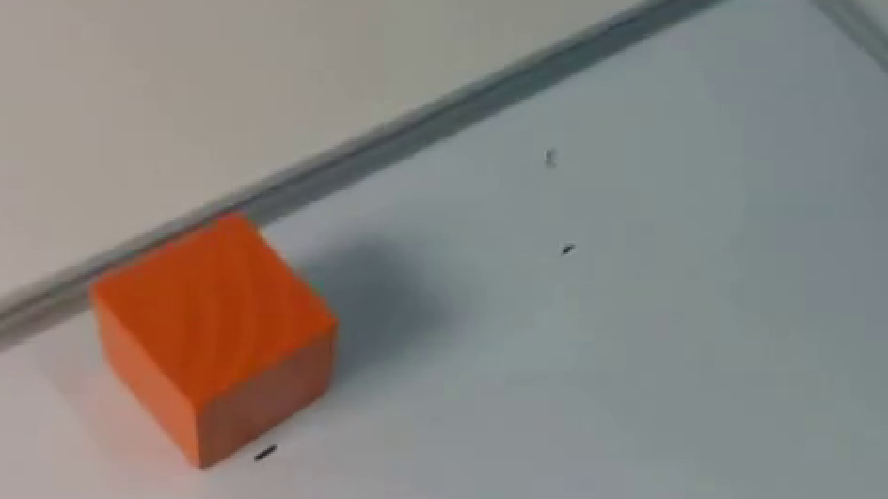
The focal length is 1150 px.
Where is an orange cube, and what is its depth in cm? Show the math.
Location: (215, 334)
Opposite edges: (162, 247), (275, 423)
Span in pixels = √((275 − 162)² + (423 − 247)²) = 209 px
Real span ≈ 6.5 cm
Distance from the camera = focal length × real span ÷ span in pixels = 1150 × 6.5 ÷ 209 = 35.8 cm
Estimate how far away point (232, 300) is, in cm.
34.0
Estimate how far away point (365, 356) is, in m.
0.400
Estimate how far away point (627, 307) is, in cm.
44.0
